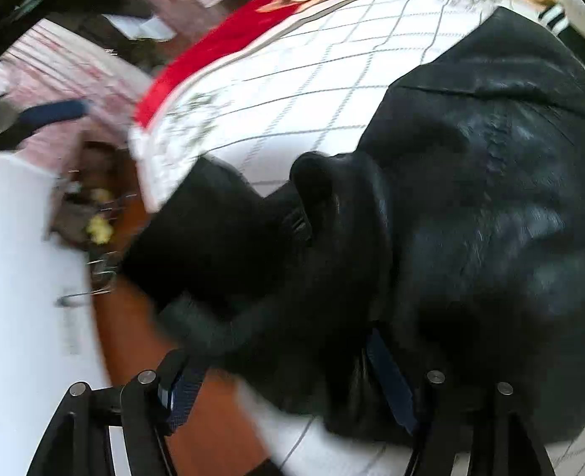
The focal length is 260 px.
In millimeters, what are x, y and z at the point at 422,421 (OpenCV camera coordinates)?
(34, 47, 49)

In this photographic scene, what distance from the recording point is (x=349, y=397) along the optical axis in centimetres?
10.1

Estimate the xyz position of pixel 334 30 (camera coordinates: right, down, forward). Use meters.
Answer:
(0.045, -0.220, 0.211)

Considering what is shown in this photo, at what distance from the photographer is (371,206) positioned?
0.11 metres

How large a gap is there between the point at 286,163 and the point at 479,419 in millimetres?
192

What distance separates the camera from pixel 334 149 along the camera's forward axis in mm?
179

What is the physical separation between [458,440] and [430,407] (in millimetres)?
16

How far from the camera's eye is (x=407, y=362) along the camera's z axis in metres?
0.07

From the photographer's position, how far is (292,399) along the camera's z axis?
101 mm

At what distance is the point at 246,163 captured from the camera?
0.701ft

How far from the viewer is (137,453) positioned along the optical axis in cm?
3.4

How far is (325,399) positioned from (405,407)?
0.175 feet

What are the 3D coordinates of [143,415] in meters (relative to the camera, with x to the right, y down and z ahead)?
(-0.038, 0.044, 0.048)

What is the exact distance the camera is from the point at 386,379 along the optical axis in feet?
0.24

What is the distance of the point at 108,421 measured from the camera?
4.9 centimetres
